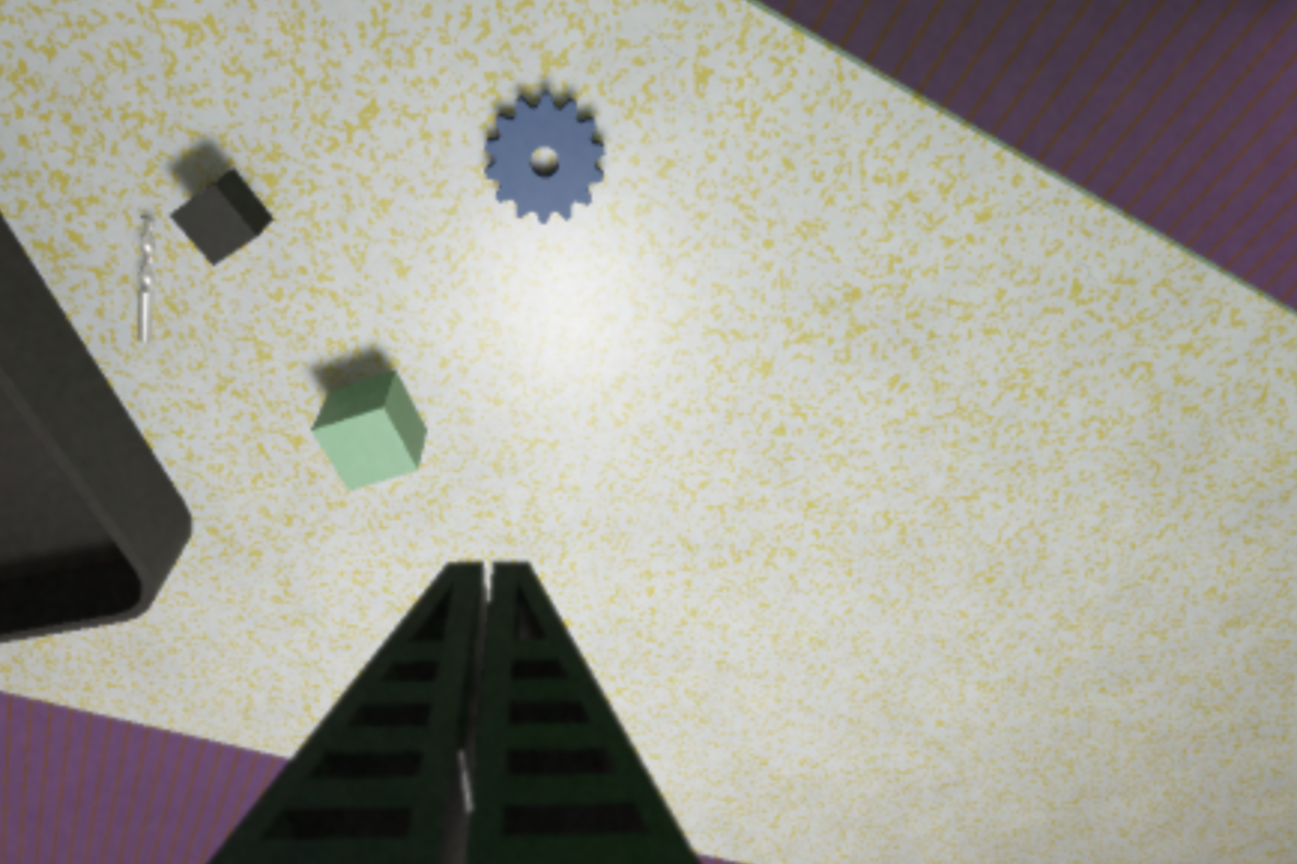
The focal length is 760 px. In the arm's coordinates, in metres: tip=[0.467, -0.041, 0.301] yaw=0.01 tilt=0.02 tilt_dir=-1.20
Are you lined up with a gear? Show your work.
Gear: at (536, 136)
Where the gripper would land: (524, 164)
Gap right in the picture ≈ 0.005 m
Gap up in the picture ≈ 0.011 m
Picture right, in the arm's axes = (cos(yaw), sin(yaw)) = (cos(0.01), sin(0.01)) = (1.000, 0.010)
Picture up, in the arm's axes = (-sin(yaw), cos(yaw)) = (-0.010, 1.000)
Move = gap right · picture right + gap up · picture up = 0.005 · (1.000, 0.010) + 0.011 · (-0.010, 1.000) = (0.005, 0.011) m
New position = tip + move = (0.467, -0.041) + (0.005, 0.011) = (0.472, -0.030) m
Length of the move = √(0.005² + 0.011²) = 0.012 m
Lined up (within 0.02 m)? 0.012 < 0.02, so yes
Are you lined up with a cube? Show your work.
Cube: at (372, 432)
Where the gripper would land: (524, 164)
Gap right in the picture ≈ -0.075 m
Gap up in the picture ≈ -0.108 m
Picture right, in the arm's axes = (cos(yaw), sin(yaw)) = (cos(0.01), sin(0.01)) = (1.000, 0.010)
Picture up, in the arm's axes = (-sin(yaw), cos(yaw)) = (-0.010, 1.000)
Move = gap right · picture right + gap up · picture up = -0.075 · (1.000, 0.010) + (-0.108) · (-0.010, 1.000) = (-0.074, -0.109) m
New position = tip + move = (0.467, -0.041) + (-0.074, -0.109) = (0.393, -0.150) m
Length of the move = √((-0.074)² + (-0.109)²) = 0.132 m
Lined up (within 0.02 m)? 0.132 ≥ 0.02, so no
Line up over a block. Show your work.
Block: at (222, 216)
Where the gripper would land: (524, 164)
Gap right in the picture ≈ -0.122 m
Gap up in the picture ≈ -0.013 m
Picture right, in the arm's axes = (cos(yaw), sin(yaw)) = (cos(0.01), sin(0.01)) = (1.000, 0.010)
Picture up, in the arm's axes = (-sin(yaw), cos(yaw)) = (-0.010, 1.000)
Move = gap right · picture right + gap up · picture up = -0.122 · (1.000, 0.010) + (-0.013) · (-0.010, 1.000) = (-0.122, -0.014) m
New position = tip + move = (0.467, -0.041) + (-0.122, -0.014) = (0.345, -0.055) m
Length of the move = √((-0.122)² + (-0.014)²) = 0.123 m
Already lined up (within 0.02 m)? 0.123 ≥ 0.02, so no
